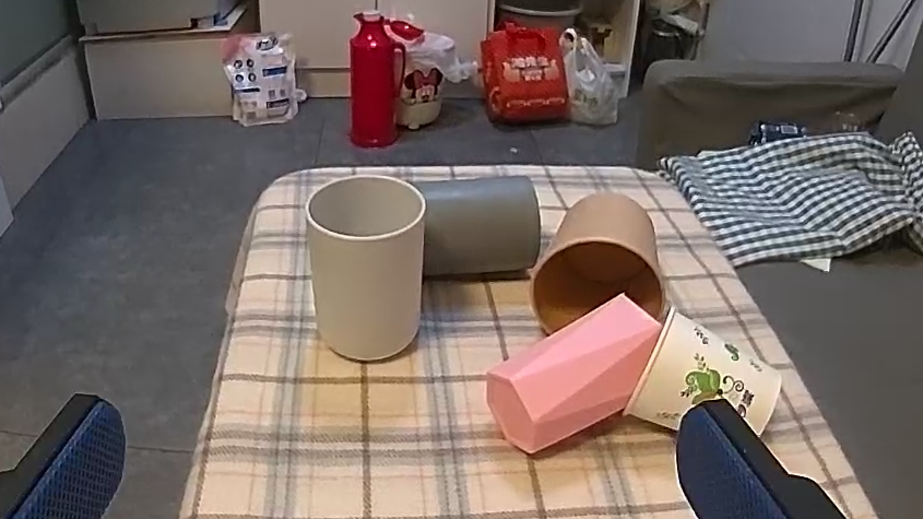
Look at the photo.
Assuming x increases rightward, does the checked cloth at (x=820, y=196) have a smaller x-coordinate than the image's centre pixel?
no

After swapping the positions of the brown cup at (x=596, y=225) and the beige cup at (x=366, y=294) in an editor, which side of the beige cup at (x=366, y=294) is the brown cup at (x=596, y=225) on, left or right?
left

Horizontally in the camera view, the space between the brown cup at (x=596, y=225) and the beige cup at (x=366, y=294) lies on which side of the beige cup at (x=366, y=294), right or left?
right

